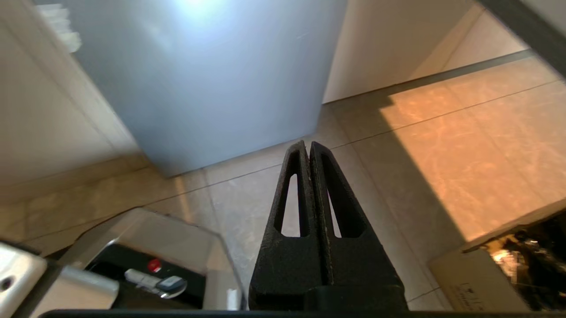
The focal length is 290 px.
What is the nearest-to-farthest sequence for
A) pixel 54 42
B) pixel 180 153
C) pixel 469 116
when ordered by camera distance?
1. pixel 54 42
2. pixel 180 153
3. pixel 469 116

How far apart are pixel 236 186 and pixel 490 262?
792 millimetres

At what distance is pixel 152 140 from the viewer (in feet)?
2.789

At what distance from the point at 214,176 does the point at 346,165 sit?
0.514 metres

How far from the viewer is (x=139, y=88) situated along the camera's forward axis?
0.676m

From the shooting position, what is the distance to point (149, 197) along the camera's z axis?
104.2 cm

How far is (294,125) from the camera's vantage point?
1.056 metres

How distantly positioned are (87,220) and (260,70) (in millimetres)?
811

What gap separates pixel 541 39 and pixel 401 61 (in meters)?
0.856

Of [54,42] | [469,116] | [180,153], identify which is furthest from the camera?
[469,116]

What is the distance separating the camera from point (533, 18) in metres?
0.294

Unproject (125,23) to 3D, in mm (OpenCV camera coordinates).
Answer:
(-301, -261, 538)

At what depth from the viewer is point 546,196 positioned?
43.23 inches

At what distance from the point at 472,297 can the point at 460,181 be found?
48.3 cm

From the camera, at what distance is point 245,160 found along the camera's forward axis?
1.124 m

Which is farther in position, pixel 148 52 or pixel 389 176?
pixel 389 176

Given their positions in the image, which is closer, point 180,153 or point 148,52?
point 148,52

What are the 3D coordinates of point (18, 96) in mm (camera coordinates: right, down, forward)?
(-635, -152, 678)

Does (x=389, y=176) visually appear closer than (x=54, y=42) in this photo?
No

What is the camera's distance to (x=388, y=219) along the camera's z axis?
103.1cm

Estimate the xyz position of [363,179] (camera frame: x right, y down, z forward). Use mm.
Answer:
(310, 79, 1105)

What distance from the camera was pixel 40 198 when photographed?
40.27 inches

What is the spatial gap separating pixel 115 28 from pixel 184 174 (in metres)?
0.632
